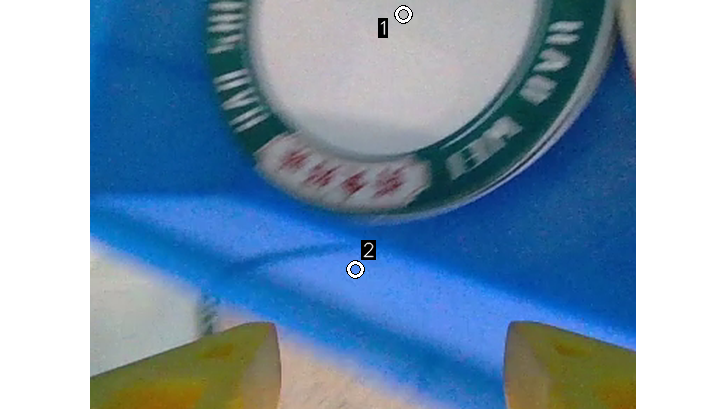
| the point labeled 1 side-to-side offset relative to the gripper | right: 0.006 m |
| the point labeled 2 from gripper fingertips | 0.120 m |
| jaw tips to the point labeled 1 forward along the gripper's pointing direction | 0.171 m |
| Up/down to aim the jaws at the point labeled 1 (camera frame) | up |
